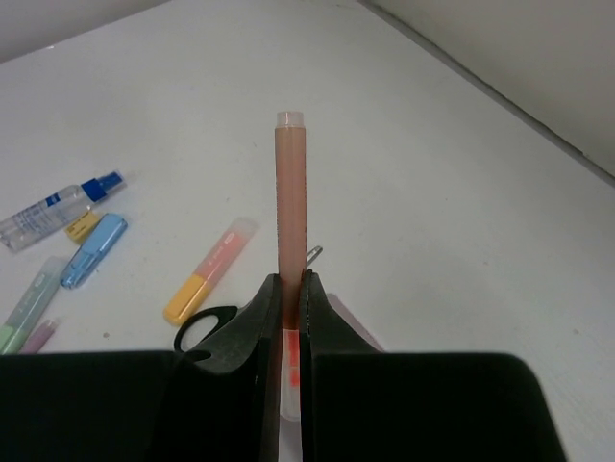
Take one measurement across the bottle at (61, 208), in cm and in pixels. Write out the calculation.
Physical size ≈ 3.3 cm
Endpoints: (53, 194), (69, 223)
Apparent size = √((69 - 53)² + (223 - 194)²) = 33 px
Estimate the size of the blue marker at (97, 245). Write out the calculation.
Physical size ≈ 8.4 cm
Endpoints: (66, 287), (120, 216)
Apparent size = √((120 - 66)² + (287 - 216)²) = 89 px
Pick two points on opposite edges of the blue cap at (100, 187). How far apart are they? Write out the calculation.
Physical size ≈ 3.9 cm
Endpoints: (87, 194), (121, 176)
Apparent size = √((121 - 87)² + (194 - 176)²) = 38 px
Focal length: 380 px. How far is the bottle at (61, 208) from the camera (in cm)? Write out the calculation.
Distance = focal length · physical size / apparent size = 380 · 3.3 / 33 = 38.0 cm
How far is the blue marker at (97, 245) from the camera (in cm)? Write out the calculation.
Distance = focal length · physical size / apparent size = 380 · 8.4 / 89 = 35.9 cm
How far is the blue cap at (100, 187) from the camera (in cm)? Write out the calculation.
Distance = focal length · physical size / apparent size = 380 · 3.9 / 38 = 39.0 cm
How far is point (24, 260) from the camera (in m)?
0.39
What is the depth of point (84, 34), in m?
0.61
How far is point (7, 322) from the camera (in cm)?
33.8
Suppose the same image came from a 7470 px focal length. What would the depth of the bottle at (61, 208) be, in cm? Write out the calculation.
Distance = focal length · physical size / apparent size = 7470 · 3.3 / 33 = 747.0 cm
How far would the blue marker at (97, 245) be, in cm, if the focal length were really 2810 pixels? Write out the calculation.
Distance = focal length · physical size / apparent size = 2810 · 8.4 / 89 = 265.2 cm
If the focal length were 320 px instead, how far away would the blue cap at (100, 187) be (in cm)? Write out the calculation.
Distance = focal length · physical size / apparent size = 320 · 3.9 / 38 = 32.8 cm
